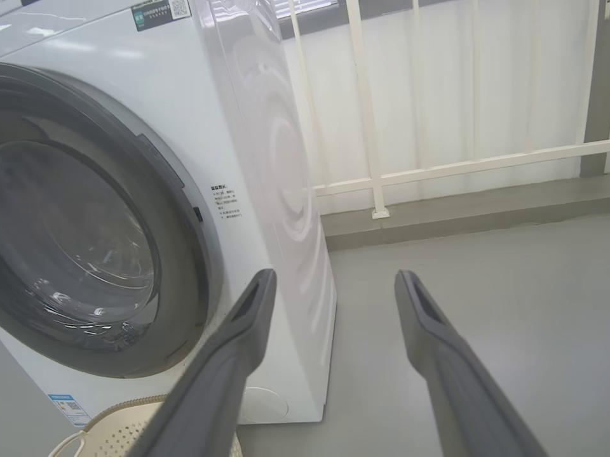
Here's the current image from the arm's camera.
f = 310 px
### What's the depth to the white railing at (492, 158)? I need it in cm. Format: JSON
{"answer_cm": 121.8}

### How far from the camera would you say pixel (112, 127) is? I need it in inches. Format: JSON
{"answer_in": 14.3}

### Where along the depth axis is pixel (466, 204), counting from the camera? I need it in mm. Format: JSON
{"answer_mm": 1265}

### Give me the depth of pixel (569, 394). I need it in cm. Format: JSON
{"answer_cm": 50.8}

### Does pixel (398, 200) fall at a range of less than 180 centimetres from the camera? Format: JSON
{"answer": true}

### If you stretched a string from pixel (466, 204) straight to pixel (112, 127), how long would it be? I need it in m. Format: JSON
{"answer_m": 1.259}

